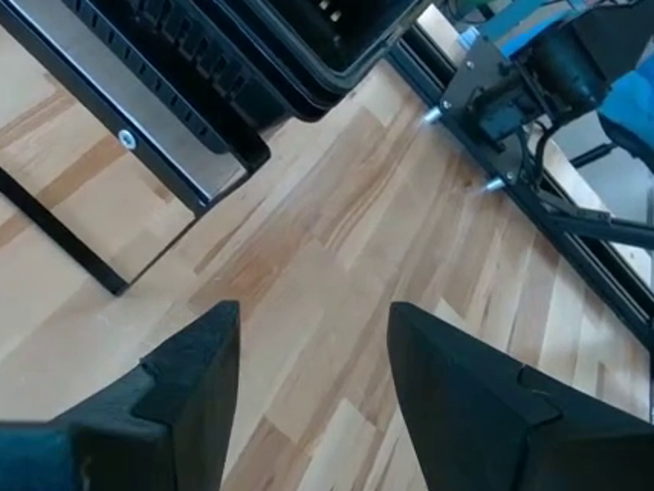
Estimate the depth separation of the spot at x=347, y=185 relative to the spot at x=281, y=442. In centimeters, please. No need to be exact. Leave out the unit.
13
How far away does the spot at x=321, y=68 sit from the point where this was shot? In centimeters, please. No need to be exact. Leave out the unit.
12
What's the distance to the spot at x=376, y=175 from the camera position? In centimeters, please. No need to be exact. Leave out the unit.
47
